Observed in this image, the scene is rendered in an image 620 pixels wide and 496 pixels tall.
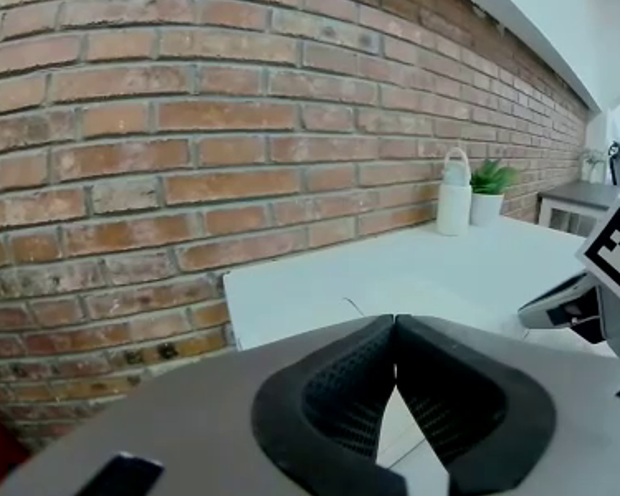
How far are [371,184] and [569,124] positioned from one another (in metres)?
1.829

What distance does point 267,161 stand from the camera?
0.446 metres

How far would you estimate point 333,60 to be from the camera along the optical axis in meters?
0.412

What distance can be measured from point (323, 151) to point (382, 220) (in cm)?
23.0

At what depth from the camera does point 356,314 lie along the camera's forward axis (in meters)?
0.346

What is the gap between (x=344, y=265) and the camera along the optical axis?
48.6 cm

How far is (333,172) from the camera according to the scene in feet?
1.640

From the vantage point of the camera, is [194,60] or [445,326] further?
[194,60]

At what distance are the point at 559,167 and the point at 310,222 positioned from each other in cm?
174.8

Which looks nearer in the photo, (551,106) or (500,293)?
(500,293)

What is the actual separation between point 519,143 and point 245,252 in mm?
1132

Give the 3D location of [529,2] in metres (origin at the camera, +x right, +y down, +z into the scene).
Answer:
(0.650, -0.786, 0.339)

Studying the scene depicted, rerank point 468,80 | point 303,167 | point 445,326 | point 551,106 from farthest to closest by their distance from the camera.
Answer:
point 551,106 → point 468,80 → point 303,167 → point 445,326

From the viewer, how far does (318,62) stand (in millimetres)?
405

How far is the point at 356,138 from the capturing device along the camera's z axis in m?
0.490

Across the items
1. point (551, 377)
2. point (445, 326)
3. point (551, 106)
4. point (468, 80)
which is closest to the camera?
point (551, 377)

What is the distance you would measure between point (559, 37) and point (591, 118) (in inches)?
65.87

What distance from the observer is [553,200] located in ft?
2.974

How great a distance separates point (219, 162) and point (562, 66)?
4.991 ft

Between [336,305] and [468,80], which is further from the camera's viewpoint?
[468,80]

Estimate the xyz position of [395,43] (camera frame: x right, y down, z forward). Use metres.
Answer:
(0.171, -0.474, 0.434)

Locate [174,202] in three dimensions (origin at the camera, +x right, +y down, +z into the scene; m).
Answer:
(-0.230, -0.068, 0.419)

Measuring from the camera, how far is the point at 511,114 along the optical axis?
67.0cm
